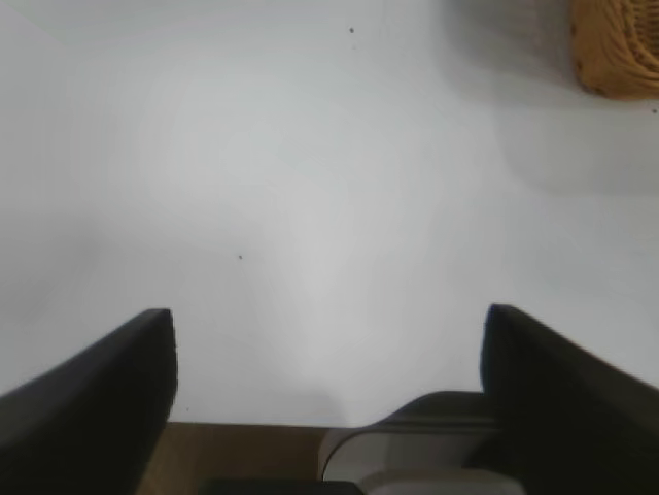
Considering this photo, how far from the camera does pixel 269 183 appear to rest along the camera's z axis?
0.331 m

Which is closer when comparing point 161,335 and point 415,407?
point 161,335

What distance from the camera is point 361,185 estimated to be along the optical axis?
1.104 ft

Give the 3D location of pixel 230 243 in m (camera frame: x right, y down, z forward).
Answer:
(-0.064, 0.006, 0.322)

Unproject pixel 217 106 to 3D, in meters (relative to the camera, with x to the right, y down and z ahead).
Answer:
(-0.074, -0.080, 0.336)

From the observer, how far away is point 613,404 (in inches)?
3.04

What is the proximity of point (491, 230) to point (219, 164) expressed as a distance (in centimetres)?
17.6

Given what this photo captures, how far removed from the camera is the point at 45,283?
0.309 metres

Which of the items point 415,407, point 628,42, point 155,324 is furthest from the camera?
point 415,407

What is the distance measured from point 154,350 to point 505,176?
0.943 ft

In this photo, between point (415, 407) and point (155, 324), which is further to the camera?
point (415, 407)

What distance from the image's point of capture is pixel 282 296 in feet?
1.047

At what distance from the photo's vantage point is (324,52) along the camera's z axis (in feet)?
1.146

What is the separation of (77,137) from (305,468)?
23.8cm

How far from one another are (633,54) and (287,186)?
0.201 metres

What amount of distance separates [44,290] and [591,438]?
308 millimetres

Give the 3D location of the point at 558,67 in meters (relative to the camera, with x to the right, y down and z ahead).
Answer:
(0.151, -0.112, 0.362)

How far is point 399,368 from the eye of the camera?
0.318 metres

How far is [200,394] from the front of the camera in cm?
30.6

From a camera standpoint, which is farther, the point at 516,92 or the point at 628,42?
the point at 516,92

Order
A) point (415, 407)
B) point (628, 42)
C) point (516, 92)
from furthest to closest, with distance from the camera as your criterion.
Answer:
point (516, 92)
point (415, 407)
point (628, 42)

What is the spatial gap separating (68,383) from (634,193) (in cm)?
36.5

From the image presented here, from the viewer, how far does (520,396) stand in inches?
4.12
